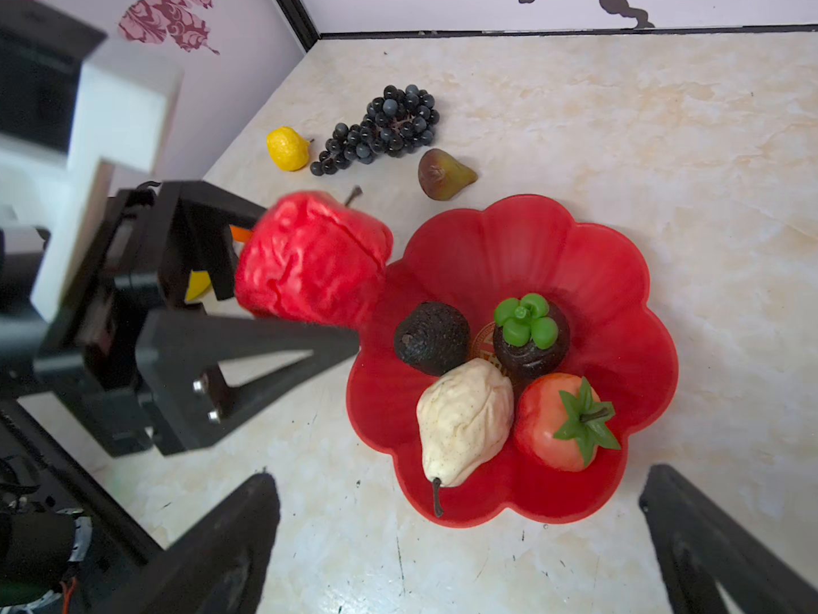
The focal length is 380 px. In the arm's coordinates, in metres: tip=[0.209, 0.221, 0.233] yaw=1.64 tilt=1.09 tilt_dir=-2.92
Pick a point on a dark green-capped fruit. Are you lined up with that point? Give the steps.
Dark green-capped fruit: pixel (530, 333)
Spot straight below the gripper: (551, 538)
Offset right in the image ≈ 0.004 m
Offset up in the image ≈ 0.119 m
Image right, in the arm's axes = (cos(yaw), sin(yaw)) = (cos(1.64), sin(1.64)) = (-0.069, 0.998)
Image up, in the arm's axes = (-sin(yaw), cos(yaw)) = (-0.998, -0.069)
Move = offset right × image right + offset up × image up = 0.004 × (-0.069, 0.998) + 0.119 × (-0.998, -0.069) = (-0.119, -0.004) m
New position = tip + move = (0.209, 0.221) + (-0.119, -0.004) = (0.090, 0.217) m
Distance to move = √((-0.119)² + (-0.004)²) = 0.119 m
Lined up (within 0.02 m)? 0.119 ≥ 0.02, so no
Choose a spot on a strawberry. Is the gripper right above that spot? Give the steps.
Strawberry: pixel (561, 426)
Spot straight below the gripper: (551, 538)
Offset right in the image ≈ 0.020 m
Offset up in the image ≈ 0.053 m
Image right, in the arm's axes = (cos(yaw), sin(yaw)) = (cos(1.64), sin(1.64)) = (-0.069, 0.998)
Image up, in the arm's axes = (-sin(yaw), cos(yaw)) = (-0.998, -0.069)
Move = offset right × image right + offset up × image up = 0.020 × (-0.069, 0.998) + 0.053 × (-0.998, -0.069) = (-0.054, 0.016) m
New position = tip + move = (0.209, 0.221) + (-0.054, 0.016) = (0.155, 0.237) m
Distance to move = √((-0.054)² + 0.016²) = 0.056 m
Lined up (within 0.02 m)? 0.056 ≥ 0.02, so no
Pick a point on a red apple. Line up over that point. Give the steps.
Red apple: pixel (313, 253)
Spot straight below the gripper: (551, 538)
Offset right in the image ≈ -0.073 m
Offset up in the image ≈ 0.091 m
Image right, in the arm's axes = (cos(yaw), sin(yaw)) = (cos(1.64), sin(1.64)) = (-0.069, 0.998)
Image up, in the arm's axes = (-sin(yaw), cos(yaw)) = (-0.998, -0.069)
Move = offset right × image right + offset up × image up = -0.073 × (-0.069, 0.998) + 0.091 × (-0.998, -0.069) = (-0.086, -0.079) m
New position = tip + move = (0.209, 0.221) + (-0.086, -0.079) = (0.123, 0.142) m
Distance to move = √((-0.086)² + (-0.079)²) = 0.117 m
Lined up before the move (within 0.02 m)? 0.117 ≥ 0.02, so no
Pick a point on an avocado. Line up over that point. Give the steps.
Avocado: pixel (431, 337)
Spot straight below the gripper: (551, 538)
Offset right in the image ≈ -0.069 m
Offset up in the image ≈ 0.118 m
Image right, in the arm's axes = (cos(yaw), sin(yaw)) = (cos(1.64), sin(1.64)) = (-0.069, 0.998)
Image up, in the arm's axes = (-sin(yaw), cos(yaw)) = (-0.998, -0.069)
Move = offset right × image right + offset up × image up = -0.069 × (-0.069, 0.998) + 0.118 × (-0.998, -0.069) = (-0.113, -0.077) m
New position = tip + move = (0.209, 0.221) + (-0.113, -0.077) = (0.096, 0.144) m
Distance to move = √((-0.113)² + (-0.077)²) = 0.137 m
Lined up before the move (within 0.02 m)? 0.137 ≥ 0.02, so no
